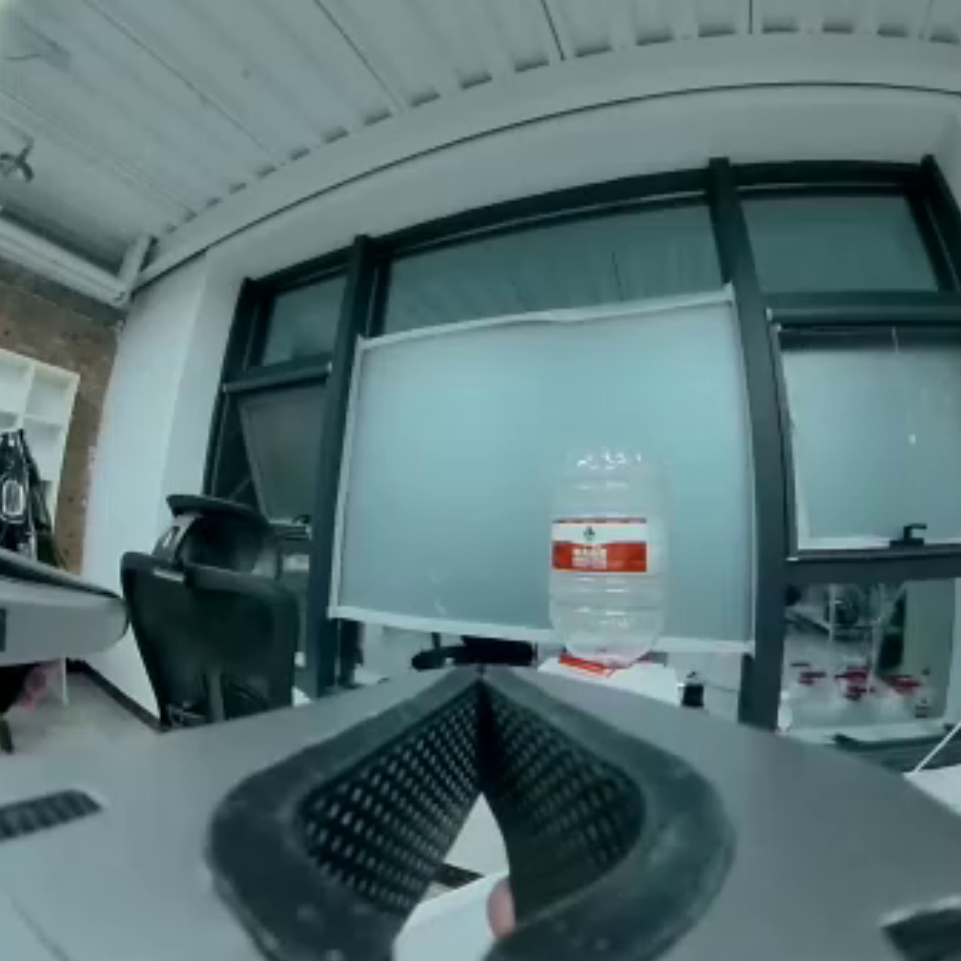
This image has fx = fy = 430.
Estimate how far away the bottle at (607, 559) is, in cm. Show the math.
True span ≈ 20.9 cm
Edge pixels: (553, 559), (664, 559)
Span in pixels = 664 − 553 = 111 px
Distance from the camera = focal length × true span / span in pixels = 430 × 20.9 / 111 = 81.0 cm
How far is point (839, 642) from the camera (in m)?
1.16
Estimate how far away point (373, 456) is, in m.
1.75
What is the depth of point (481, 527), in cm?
152.6
